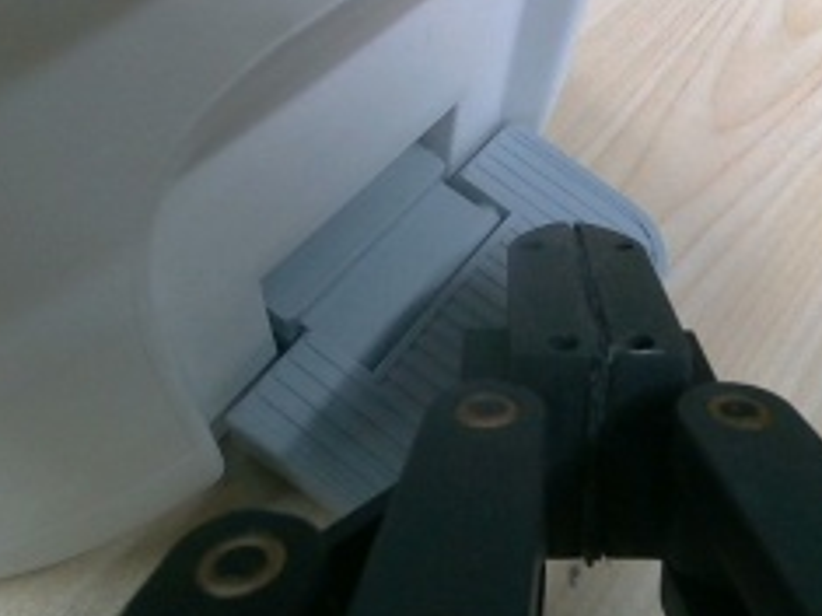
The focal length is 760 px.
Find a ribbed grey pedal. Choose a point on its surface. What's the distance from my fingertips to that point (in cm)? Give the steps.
Where the fingertips would meet: at (561, 292), depth ~ 11.4 cm
Ribbed grey pedal: at (330, 411), depth ~ 9.4 cm
Forward = object depth - fingertip depth = 9.4 - 11.4 = -2.0 cm
Right of the fingertips ~ -3.0 cm
Down from the fingertips ~ 1.3 cm
Total distance = sqrt(forward**2 + right**2 + down**2) = sqrt((-2.0)**2 + (-3.0)**2 + 1.3**2) = 3.8 cm
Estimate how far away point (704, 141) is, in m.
0.166
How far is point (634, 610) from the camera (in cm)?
10.0
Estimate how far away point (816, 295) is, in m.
0.146
